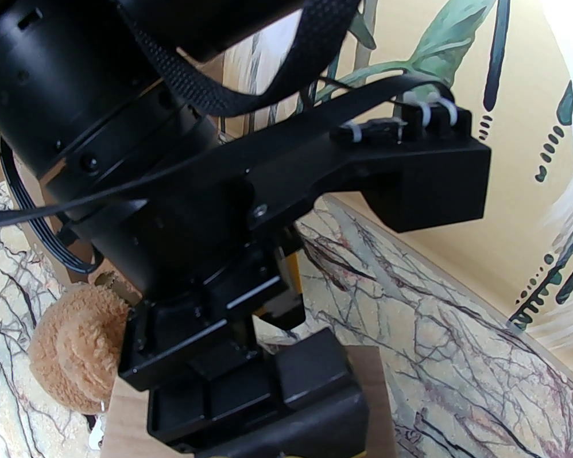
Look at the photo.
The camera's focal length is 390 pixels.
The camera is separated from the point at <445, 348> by 40.0 cm.
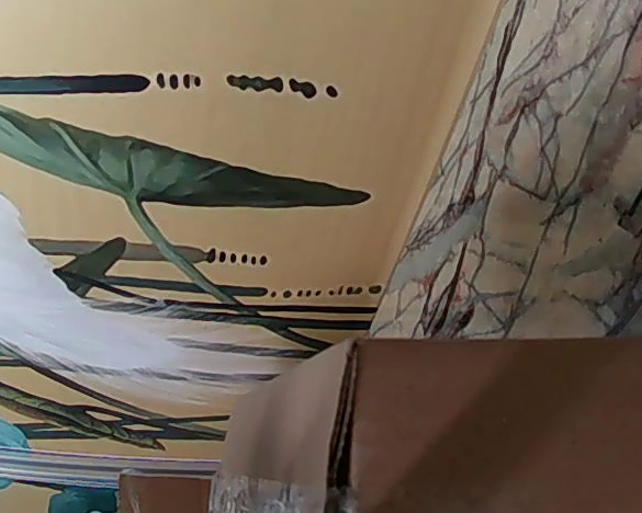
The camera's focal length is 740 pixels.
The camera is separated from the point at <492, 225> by 46.6 cm.
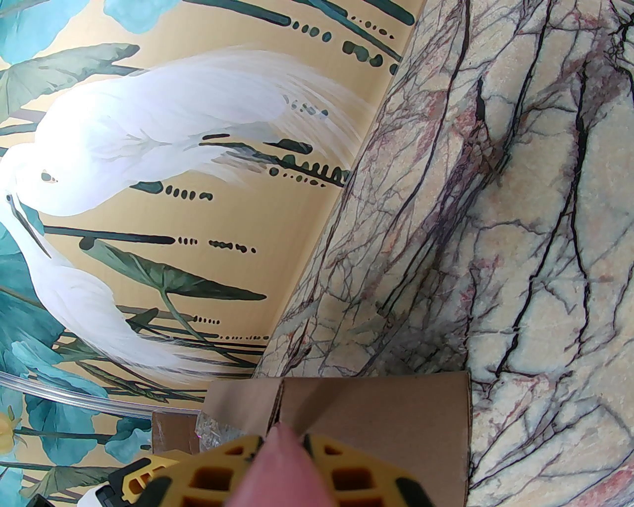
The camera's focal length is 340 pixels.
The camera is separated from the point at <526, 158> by 19.7 cm.
